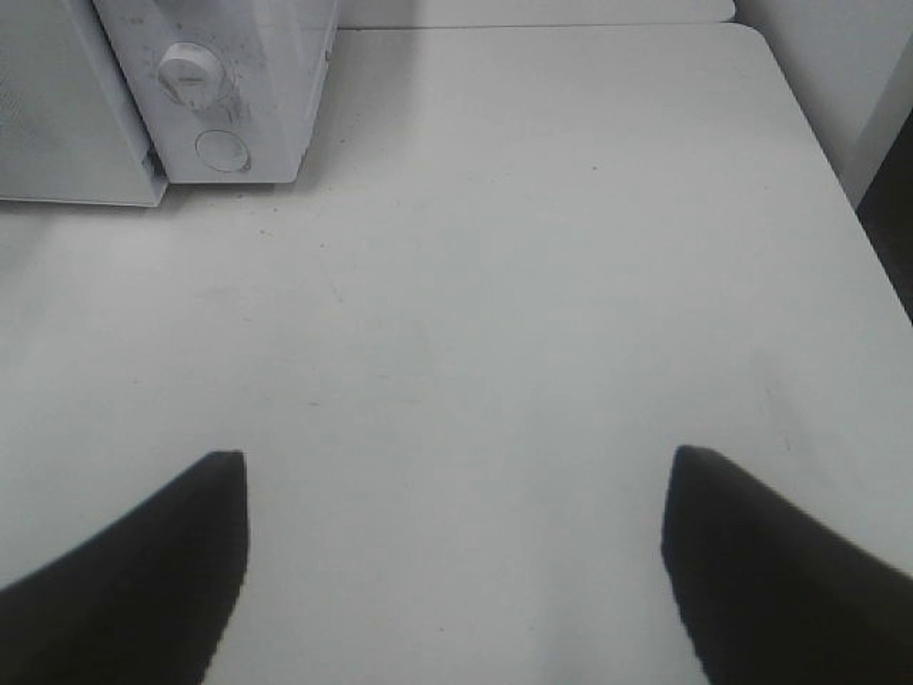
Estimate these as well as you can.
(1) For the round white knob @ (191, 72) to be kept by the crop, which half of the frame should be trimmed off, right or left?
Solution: right
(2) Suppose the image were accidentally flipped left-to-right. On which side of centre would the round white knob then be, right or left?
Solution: right
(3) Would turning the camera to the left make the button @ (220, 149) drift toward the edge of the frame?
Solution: no
